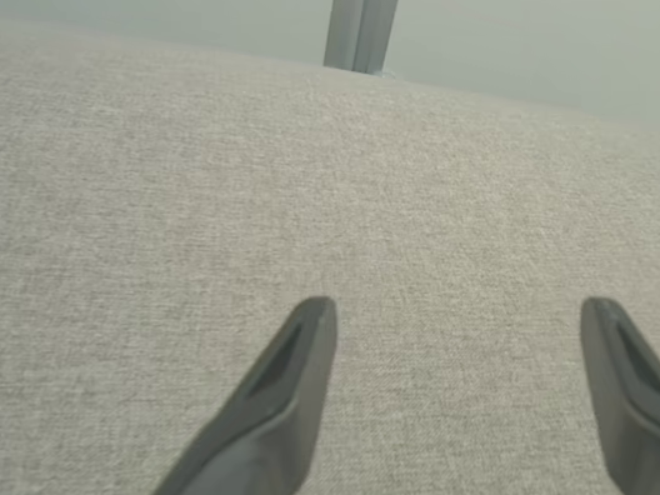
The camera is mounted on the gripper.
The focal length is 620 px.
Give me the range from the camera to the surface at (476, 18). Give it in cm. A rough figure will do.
70 centimeters
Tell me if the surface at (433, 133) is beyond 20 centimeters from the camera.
yep
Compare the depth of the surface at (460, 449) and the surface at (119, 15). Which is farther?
the surface at (119, 15)
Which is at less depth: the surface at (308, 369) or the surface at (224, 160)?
the surface at (308, 369)
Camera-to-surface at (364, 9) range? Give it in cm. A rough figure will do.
68 centimeters
